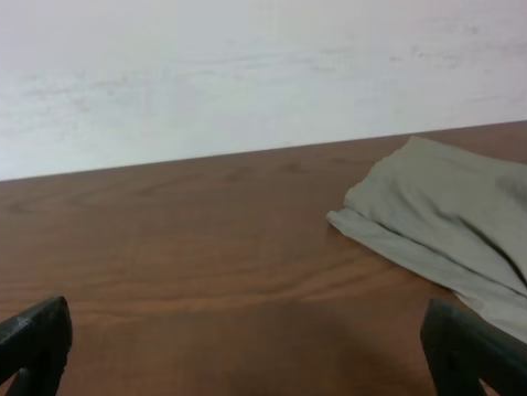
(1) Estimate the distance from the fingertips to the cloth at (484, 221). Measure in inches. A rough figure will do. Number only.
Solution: 15
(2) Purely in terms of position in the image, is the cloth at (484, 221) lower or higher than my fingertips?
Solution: higher
